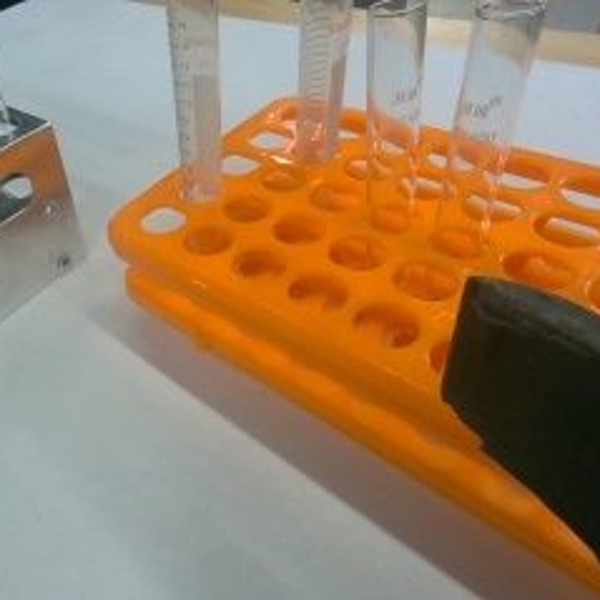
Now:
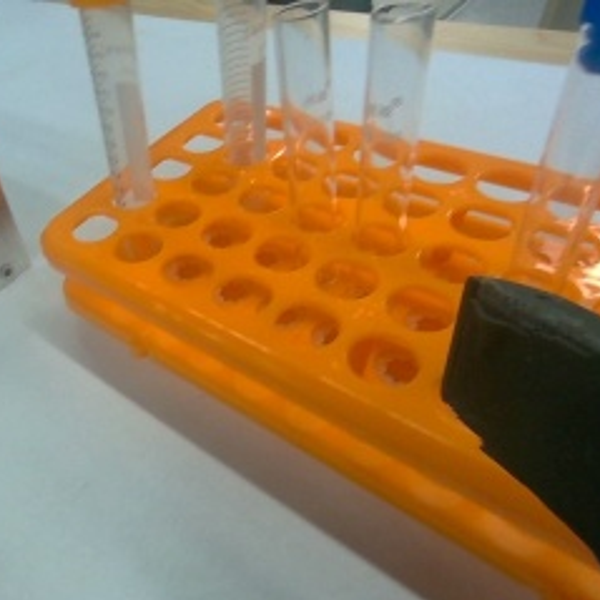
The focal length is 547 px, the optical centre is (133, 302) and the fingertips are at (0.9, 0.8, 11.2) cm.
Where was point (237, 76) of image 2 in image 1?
[313, 74]
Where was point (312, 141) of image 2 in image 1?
[388, 142]
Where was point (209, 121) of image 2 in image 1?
[276, 119]
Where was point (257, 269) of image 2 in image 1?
[331, 267]
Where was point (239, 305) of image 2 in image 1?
[312, 301]
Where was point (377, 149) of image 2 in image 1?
[459, 153]
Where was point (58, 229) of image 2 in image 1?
[125, 220]
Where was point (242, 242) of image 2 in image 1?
[314, 239]
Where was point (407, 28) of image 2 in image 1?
[513, 27]
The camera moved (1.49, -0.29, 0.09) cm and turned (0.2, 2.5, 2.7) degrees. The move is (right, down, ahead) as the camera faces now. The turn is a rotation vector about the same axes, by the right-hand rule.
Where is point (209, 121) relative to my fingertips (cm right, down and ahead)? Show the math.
In image 1: (276, 119)
Lens distortion: small
Without the rotation = (276, 119) rotated by (-0.2, -2.5, -2.7) degrees = (242, 117)
Disparity in x = 242 − 209 = 33 px
Pixels from centre = 242 − 133 = 109 px
Depth = (focal length × move right − pixels from centre × move ahead) ÷ disparity = (547 × 1.49 − 109 × 0.09) ÷ 33 = (815.03 − 9.81) ÷ 33 = 805.22 ÷ 33 = 24.4 cm
Right of the camera = (x − centre x) × depth ÷ focal length = (209 − 133) × 24.4 ÷ 547 = 3.4 cm
Down from the camera = (y − centre y) × depth ÷ focal length = (121 − 302) × 24.4 ÷ 547 = -8.1 cm
From the fingertips = (right, down, depth) − fingertips = (3.4, -8.1, 24.4) − (0.9, 0.8, 11.2) = (2.5, -8.9, 13.2) cm
Is that point where the fingertips would close? no
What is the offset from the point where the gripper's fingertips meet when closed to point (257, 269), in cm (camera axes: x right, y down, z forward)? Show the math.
In image 1: (331, 267)
Lens distortion: small
Without the rotation = (331, 267) rotated by (-0.2, -2.5, -2.7) degrees = (303, 261)
Disparity in x = 303 − 257 = 46 px
Pixels from centre = 303 − 133 = 170 px
Depth = (focal length × move right − pixels from centre × move ahead) ÷ disparity = (547 × 1.49 − 170 × 0.09) ÷ 46 = (815.03 − 15.3) ÷ 46 = 799.73 ÷ 46 = 17.4 cm
Right of the camera = (x − centre x) × depth ÷ focal length = (257 − 133) × 17.4 ÷ 547 = 3.9 cm
Down from the camera = (y − centre y) × depth ÷ focal length = (269 − 302) × 17.4 ÷ 547 = -1.0 cm
From the fingertips = (right, down, depth) − fingertips = (3.9, -1.0, 17.4) − (0.9, 0.8, 11.2) = (3.0, -1.8, 6.2) cm
Is that point where the fingertips would close? no
